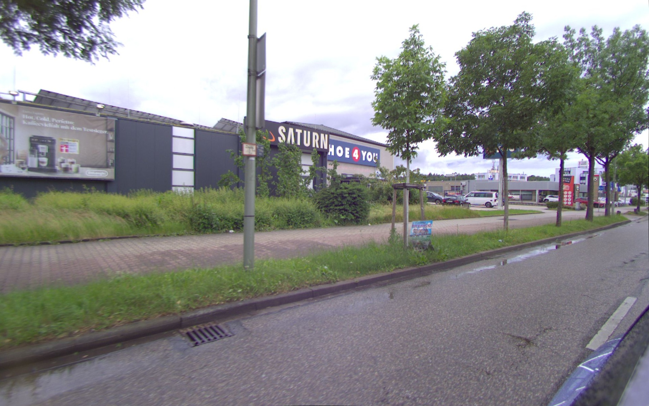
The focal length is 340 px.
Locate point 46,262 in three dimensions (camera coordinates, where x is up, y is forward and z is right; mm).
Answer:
(-1169, 6450, -5266)

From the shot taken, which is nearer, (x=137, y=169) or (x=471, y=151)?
(x=471, y=151)

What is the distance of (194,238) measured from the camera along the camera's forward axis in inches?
384

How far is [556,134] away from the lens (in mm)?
15640

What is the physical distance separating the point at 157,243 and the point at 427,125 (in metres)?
7.30

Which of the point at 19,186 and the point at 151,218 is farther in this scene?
the point at 19,186

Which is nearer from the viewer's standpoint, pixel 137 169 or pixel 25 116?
pixel 25 116

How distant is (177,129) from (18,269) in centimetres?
1640

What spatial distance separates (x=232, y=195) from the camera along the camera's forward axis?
13.9 metres

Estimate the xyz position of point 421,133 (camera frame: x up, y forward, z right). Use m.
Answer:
(1.45, 7.67, 2.31)

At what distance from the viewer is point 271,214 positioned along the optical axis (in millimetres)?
14129

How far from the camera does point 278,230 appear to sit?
11906mm

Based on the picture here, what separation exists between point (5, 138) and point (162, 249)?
1348 centimetres

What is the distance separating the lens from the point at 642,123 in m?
24.1

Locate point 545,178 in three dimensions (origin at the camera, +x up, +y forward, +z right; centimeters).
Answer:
(360, 6205, 4164)

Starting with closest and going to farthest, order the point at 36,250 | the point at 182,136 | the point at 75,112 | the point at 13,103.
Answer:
the point at 36,250 → the point at 13,103 → the point at 75,112 → the point at 182,136

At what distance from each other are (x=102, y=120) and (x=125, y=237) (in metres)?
11.5

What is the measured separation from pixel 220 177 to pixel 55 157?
8.76 m

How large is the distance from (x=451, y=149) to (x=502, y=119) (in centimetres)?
250

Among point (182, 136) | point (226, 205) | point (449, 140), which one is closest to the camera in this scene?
point (226, 205)

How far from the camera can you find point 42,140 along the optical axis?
16166mm

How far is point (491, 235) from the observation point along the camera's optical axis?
1177 cm

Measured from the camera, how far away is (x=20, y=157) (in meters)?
15.7
